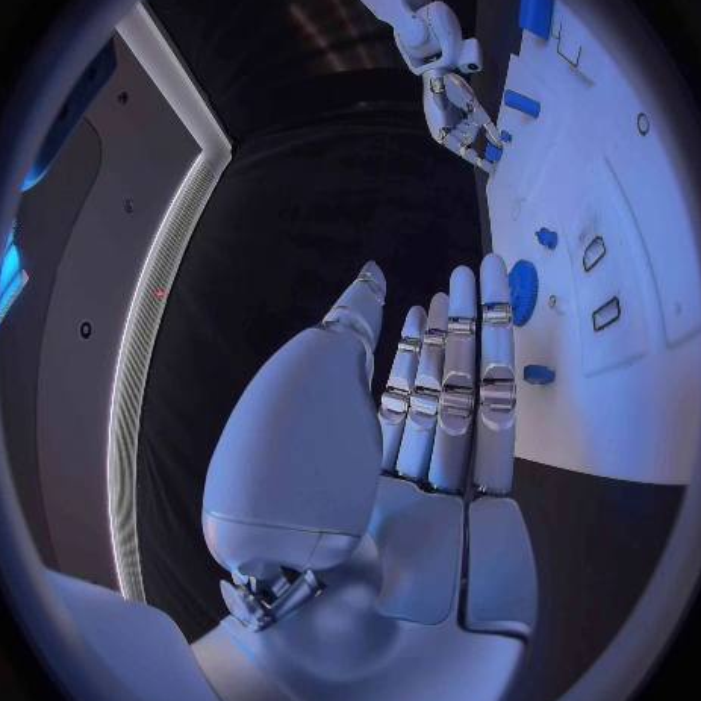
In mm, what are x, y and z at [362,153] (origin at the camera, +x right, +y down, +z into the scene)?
(48, -679, 729)

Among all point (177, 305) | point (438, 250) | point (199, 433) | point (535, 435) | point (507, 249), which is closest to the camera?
point (535, 435)

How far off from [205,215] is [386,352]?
1.317 m

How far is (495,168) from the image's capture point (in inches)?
9.95

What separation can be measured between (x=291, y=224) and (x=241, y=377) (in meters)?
0.519

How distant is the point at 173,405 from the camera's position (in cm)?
84.3

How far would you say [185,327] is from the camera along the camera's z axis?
887 mm

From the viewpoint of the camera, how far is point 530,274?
16.0 cm

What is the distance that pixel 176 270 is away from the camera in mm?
1004

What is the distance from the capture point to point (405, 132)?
73.1cm

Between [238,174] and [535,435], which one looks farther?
[238,174]

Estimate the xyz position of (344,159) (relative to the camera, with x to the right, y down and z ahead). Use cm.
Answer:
(-3.0, -66.2, 74.4)

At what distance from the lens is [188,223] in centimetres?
100.6

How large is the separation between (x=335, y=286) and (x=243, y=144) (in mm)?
1279

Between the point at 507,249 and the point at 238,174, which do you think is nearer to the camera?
the point at 507,249

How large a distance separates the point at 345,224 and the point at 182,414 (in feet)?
3.411

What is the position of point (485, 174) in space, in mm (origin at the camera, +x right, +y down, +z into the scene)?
(273, -290, 305)

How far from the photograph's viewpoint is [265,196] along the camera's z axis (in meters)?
0.838

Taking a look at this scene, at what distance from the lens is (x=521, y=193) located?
6.90 inches

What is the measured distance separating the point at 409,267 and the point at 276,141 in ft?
3.399

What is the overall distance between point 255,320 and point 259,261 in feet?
0.678

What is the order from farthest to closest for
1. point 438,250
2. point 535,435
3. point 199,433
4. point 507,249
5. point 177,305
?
point 177,305, point 199,433, point 438,250, point 507,249, point 535,435

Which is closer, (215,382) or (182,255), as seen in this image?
(215,382)
